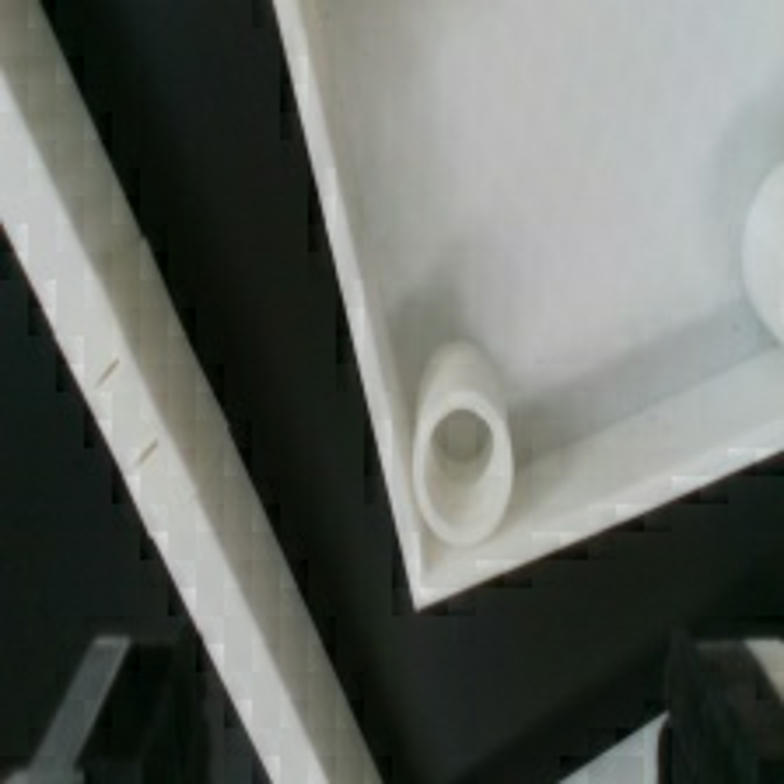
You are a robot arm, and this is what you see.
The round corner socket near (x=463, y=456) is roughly 3.0 centimetres across.
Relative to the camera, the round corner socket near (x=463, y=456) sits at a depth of 20.2 centimetres.
